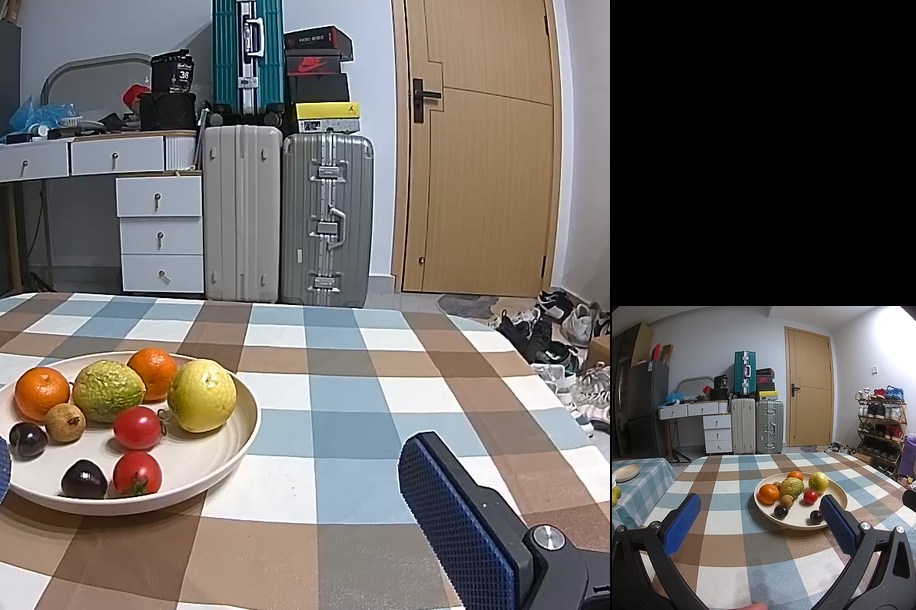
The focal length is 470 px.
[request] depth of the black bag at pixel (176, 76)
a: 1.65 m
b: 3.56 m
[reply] a
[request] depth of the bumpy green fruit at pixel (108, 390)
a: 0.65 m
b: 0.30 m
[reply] b
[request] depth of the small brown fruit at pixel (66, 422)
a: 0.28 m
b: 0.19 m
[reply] a
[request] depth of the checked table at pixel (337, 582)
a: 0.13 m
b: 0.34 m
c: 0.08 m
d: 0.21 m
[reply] d
